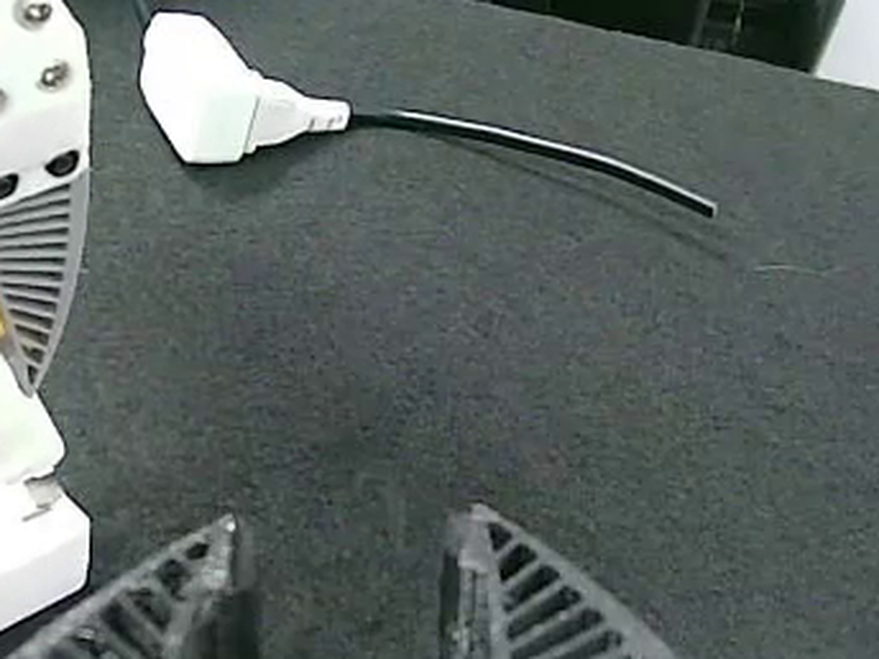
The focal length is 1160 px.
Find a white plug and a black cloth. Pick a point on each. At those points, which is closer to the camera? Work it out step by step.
White plug: at (221, 111), depth ≈ 33.4 cm
Black cloth: at (847, 427), depth ≈ 27.7 cm
Depths: 27.7 < 33.4
Answer: black cloth
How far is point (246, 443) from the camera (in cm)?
26.2
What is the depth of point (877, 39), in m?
1.606
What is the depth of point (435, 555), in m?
0.242
